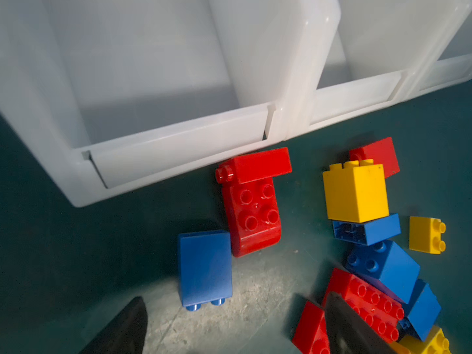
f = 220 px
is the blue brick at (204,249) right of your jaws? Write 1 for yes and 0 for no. 0
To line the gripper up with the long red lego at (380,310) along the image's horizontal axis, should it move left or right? right
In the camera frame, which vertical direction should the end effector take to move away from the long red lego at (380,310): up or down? up
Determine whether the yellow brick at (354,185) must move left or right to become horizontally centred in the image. left
